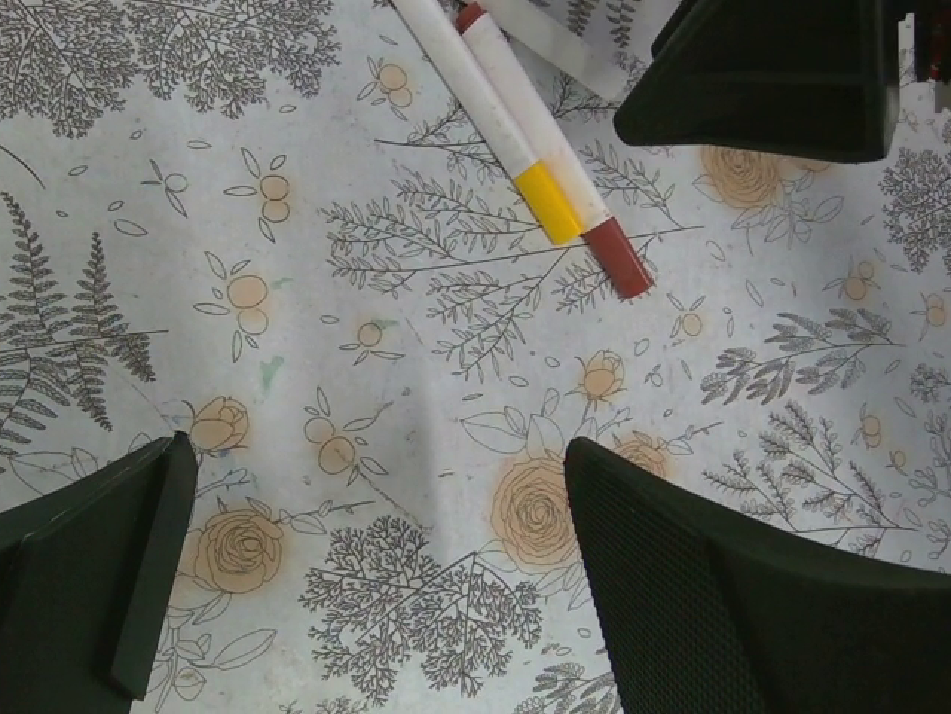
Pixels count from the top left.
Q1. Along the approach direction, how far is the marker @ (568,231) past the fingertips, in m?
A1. 0.107

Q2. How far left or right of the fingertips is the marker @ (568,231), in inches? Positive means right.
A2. +2.7

